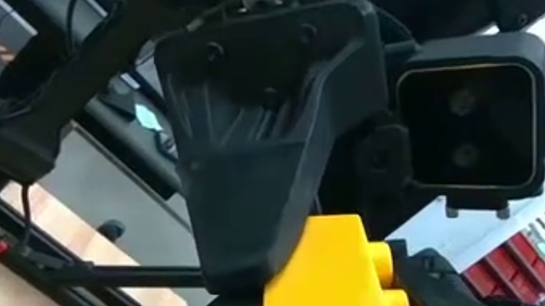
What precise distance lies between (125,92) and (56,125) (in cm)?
52.8

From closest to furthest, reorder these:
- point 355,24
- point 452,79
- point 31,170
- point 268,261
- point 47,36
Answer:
point 268,261 → point 355,24 → point 452,79 → point 31,170 → point 47,36

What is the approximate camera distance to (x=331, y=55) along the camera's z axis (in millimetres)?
133

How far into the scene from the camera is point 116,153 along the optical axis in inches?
39.19

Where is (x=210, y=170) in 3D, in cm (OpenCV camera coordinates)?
(-1.3, 0.4, 11.1)

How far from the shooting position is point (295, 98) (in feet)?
0.43

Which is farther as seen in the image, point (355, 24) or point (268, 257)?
point (355, 24)

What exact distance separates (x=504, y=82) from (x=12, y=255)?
0.61 meters

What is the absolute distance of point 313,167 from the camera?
11.3 centimetres

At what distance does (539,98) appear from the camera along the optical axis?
0.16 m

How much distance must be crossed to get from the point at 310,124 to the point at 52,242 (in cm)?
65.3

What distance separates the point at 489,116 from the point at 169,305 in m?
0.72

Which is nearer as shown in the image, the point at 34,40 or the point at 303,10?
the point at 303,10

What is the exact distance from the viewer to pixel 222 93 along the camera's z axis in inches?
5.42

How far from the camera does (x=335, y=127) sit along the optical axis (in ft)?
0.43

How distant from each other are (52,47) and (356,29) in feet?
2.98

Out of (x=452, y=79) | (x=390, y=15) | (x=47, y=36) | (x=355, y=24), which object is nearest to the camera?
(x=355, y=24)

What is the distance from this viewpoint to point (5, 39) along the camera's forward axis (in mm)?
2855

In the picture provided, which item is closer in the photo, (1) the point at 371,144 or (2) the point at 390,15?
(1) the point at 371,144

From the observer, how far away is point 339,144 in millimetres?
169

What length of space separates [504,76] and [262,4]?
0.258 feet

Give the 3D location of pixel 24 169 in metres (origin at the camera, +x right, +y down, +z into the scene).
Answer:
(-0.275, 0.018, 0.582)

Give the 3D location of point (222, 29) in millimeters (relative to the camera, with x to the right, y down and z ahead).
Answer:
(-13, -31, 134)
